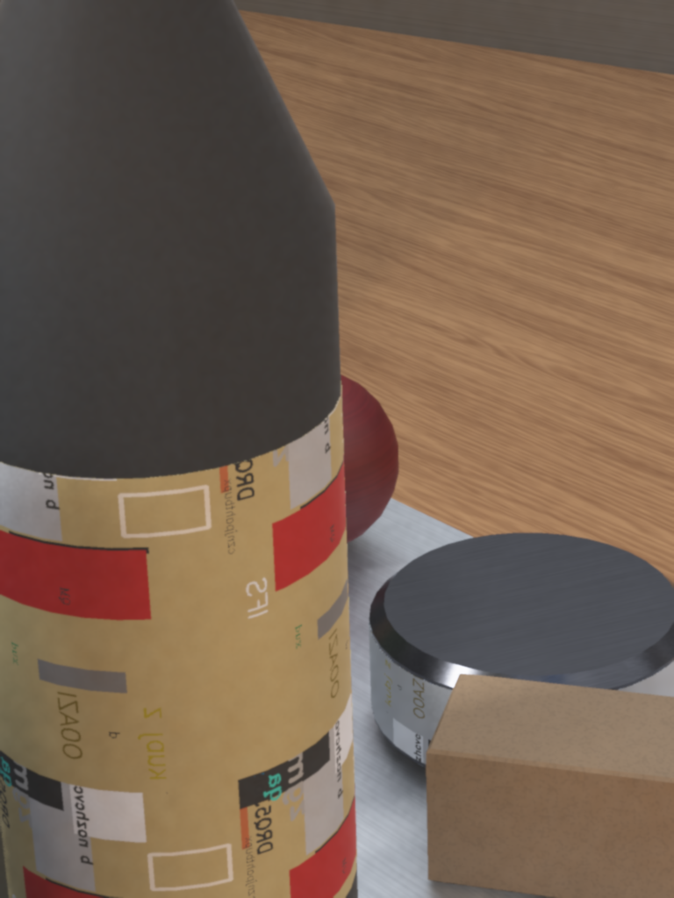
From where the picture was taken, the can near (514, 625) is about 57.1cm away.
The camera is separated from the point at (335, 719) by 44.1cm.
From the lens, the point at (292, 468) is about 40.7cm away.
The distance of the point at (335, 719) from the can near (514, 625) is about 13.8cm.
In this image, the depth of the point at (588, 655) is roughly 55.7cm.
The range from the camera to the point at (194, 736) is 41.7cm.
